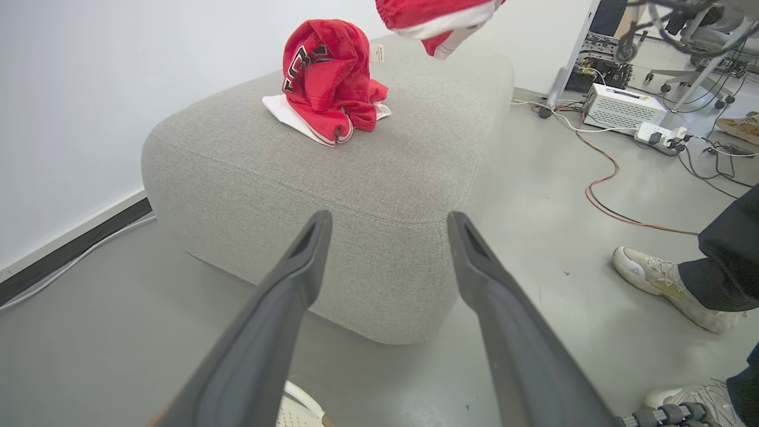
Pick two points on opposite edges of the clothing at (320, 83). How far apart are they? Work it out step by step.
Actual size: about 12.2 cm
Edge pixels: (286, 97), (368, 64)
Apparent size = sqrt((368 - 286)^2 + (97 - 64)^2) = 88 px
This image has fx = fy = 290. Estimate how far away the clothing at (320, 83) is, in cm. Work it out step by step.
Distance = focal length * actual size / apparent size = 290 * 12.2 / 88 = 40.2 cm
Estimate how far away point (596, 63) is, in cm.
181.1
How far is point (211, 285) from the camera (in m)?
0.588
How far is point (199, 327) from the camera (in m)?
0.520
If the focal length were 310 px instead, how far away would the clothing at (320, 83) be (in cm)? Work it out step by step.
Distance = focal length * actual size / apparent size = 310 * 12.2 / 88 = 43.0 cm
